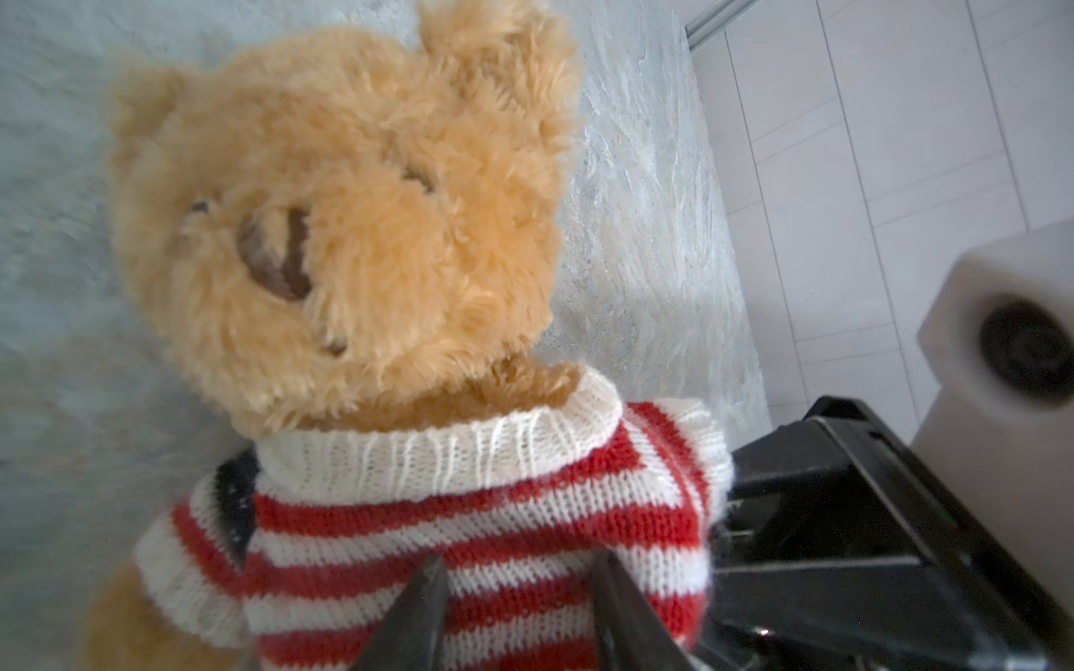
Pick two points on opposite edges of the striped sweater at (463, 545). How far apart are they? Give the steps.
Physical size ≈ 15.9 cm
Edges: (160, 609), (726, 490)
Size in pixels = √((726 - 160)² + (609 - 490)²) = 578 px
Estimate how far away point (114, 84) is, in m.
0.13
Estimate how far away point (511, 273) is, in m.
0.11
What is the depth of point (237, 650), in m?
0.10
